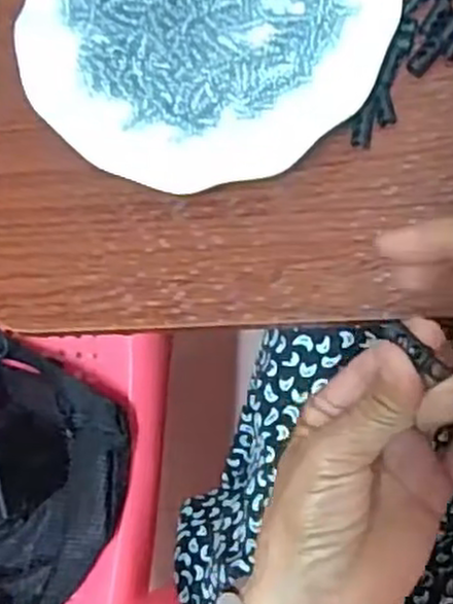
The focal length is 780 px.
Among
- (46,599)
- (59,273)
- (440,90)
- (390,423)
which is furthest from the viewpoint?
(46,599)

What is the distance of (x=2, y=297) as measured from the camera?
1.382 feet

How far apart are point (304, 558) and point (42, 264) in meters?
0.220

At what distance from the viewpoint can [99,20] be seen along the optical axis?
414 mm

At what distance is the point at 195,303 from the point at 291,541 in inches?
5.90

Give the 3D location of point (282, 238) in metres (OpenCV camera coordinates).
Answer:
(0.028, -0.031, 0.386)

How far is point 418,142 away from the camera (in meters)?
0.379

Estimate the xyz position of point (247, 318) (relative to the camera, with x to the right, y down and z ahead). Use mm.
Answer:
(11, 9, 382)

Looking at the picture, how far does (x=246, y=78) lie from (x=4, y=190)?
13.9 centimetres

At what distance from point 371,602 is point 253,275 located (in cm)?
16.9

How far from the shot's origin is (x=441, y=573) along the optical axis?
455 mm

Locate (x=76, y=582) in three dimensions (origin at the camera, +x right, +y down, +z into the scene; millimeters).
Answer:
(-115, 217, 594)

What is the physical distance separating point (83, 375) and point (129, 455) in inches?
3.14

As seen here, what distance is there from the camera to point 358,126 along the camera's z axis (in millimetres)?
379

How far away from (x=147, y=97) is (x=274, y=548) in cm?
23.5

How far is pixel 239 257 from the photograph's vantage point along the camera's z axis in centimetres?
39.0

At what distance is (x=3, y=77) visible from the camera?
425 mm

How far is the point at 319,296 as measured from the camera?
37.8 cm

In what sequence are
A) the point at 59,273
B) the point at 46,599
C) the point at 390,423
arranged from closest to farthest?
the point at 390,423
the point at 59,273
the point at 46,599

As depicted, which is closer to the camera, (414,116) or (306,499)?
(306,499)

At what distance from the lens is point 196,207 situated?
0.403 metres

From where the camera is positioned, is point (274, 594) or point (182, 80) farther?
point (182, 80)
